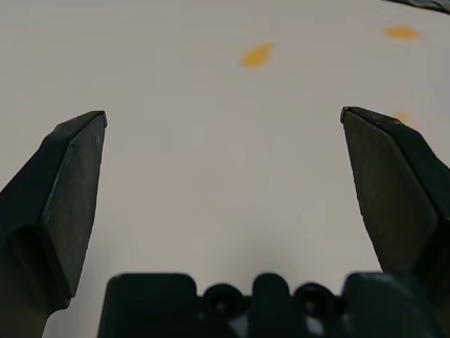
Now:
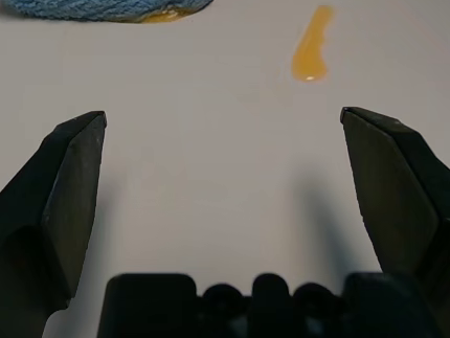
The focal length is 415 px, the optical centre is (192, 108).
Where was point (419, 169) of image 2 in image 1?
on the gripper
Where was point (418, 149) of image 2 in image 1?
on the gripper
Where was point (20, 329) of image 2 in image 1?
on the gripper
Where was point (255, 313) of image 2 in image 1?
on the gripper
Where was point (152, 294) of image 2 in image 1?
on the gripper
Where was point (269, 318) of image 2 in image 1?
on the gripper
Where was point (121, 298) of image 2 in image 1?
on the gripper
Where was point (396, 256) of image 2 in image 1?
on the gripper
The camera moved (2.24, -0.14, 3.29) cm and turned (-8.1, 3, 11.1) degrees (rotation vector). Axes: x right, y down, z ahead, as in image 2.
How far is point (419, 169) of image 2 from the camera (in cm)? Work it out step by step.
Same point in image 1: it moves with the camera, so can't triangulate
Depth by eye ≈ 9.1 cm
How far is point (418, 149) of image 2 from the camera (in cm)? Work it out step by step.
Same point in image 1: it moves with the camera, so can't triangulate
Depth by eye ≈ 9.7 cm
